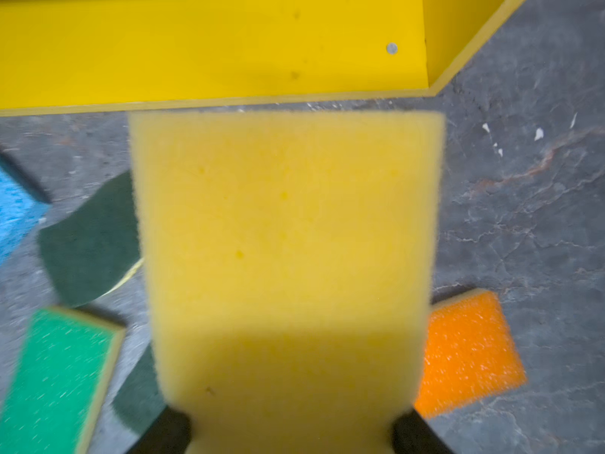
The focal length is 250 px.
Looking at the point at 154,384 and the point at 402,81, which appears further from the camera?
the point at 402,81

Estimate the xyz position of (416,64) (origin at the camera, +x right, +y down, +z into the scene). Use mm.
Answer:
(101, -135, 230)

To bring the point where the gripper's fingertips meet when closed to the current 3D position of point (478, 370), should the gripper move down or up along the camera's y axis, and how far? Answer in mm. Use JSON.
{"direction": "down", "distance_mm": 56}

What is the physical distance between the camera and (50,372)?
0.200 m

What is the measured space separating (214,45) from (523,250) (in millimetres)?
325

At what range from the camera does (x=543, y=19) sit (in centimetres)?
24.7

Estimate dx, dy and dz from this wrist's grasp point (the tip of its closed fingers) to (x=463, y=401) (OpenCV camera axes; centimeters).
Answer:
(13.0, 7.9, 11.1)

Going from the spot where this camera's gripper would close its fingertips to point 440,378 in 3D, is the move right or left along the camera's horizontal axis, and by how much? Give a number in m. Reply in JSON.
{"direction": "right", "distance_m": 0.113}

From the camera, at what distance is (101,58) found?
0.224 metres

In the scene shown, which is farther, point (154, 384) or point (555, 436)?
point (555, 436)

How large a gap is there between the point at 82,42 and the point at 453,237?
37.4 centimetres

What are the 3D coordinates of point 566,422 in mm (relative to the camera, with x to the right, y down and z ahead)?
(225, 156, 225)

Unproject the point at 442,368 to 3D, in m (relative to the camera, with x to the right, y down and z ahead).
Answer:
(0.111, 0.105, 0.207)

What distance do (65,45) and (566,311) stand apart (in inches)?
19.68

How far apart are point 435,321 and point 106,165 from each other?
31.5 centimetres

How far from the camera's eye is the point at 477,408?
225 millimetres

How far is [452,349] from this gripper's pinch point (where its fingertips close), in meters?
0.171

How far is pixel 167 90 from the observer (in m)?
0.224

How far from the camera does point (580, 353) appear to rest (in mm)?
229

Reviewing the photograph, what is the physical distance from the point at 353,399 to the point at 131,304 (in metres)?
0.233

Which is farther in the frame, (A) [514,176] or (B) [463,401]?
(A) [514,176]

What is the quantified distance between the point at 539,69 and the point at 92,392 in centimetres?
47.3

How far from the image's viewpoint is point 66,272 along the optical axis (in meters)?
0.202

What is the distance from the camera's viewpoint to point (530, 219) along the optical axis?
0.235m

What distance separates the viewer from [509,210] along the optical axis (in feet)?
0.771
